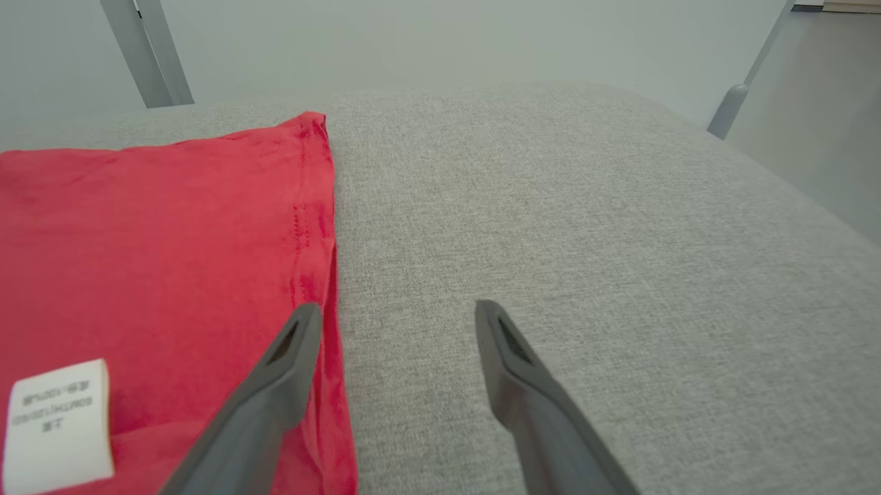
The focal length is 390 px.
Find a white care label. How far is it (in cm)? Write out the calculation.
Position in the image: (56, 457)
Endpoints: (51, 371), (58, 488)
Span in pixels = √((58 - 51)² + (488 - 371)²) = 117 px
Real span ≈ 3.1 cm
Distance = focal length · real span / span in pixels = 390 · 3.1 / 117 = 10.3 cm
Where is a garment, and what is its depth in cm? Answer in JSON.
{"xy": [136, 256], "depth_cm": 16.5}
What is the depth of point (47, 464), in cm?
9.8
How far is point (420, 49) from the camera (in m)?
0.58
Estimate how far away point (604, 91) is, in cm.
32.9
